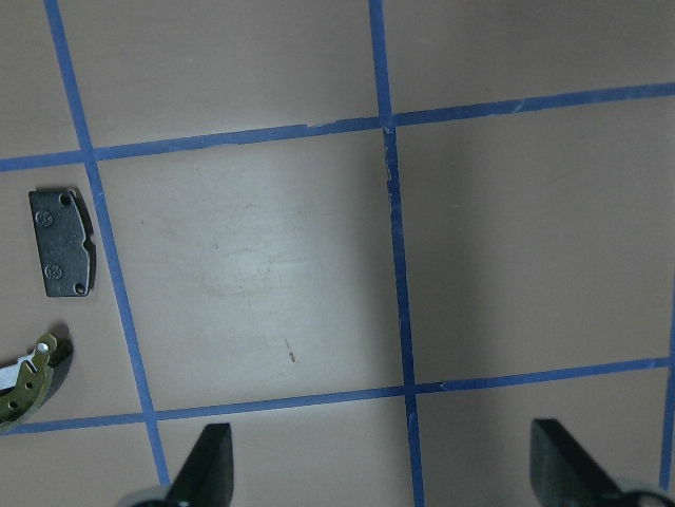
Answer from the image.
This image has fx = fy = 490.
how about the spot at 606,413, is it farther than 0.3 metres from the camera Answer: Yes.
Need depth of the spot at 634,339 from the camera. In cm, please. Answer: Approx. 43.6 centimetres.
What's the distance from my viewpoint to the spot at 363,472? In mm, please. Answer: Approx. 470 millimetres.
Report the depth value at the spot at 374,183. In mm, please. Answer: Approx. 397 millimetres.
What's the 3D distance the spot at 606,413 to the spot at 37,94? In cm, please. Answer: Approx. 56.0 centimetres.
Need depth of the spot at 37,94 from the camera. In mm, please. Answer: Approx. 377 millimetres.
